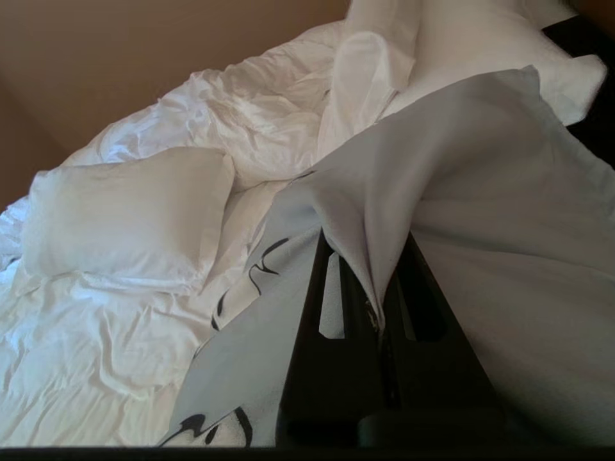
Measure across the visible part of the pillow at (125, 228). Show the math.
True size ≈ 32.5 cm
Edge pixels: (120, 278), (133, 161)
Size in the image = √((133 − 120)² + (278 − 161)²) = 118 px
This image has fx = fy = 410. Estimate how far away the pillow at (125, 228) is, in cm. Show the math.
Depth = focal length × true size ÷ size in the image = 410 × 32.5 ÷ 118 = 112.9 cm
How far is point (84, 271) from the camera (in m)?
1.16
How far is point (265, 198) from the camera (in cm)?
112.2
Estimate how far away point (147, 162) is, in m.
1.15
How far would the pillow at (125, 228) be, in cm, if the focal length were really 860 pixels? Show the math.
Depth = focal length × true size ÷ size in the image = 860 × 32.5 ÷ 118 = 236.9 cm
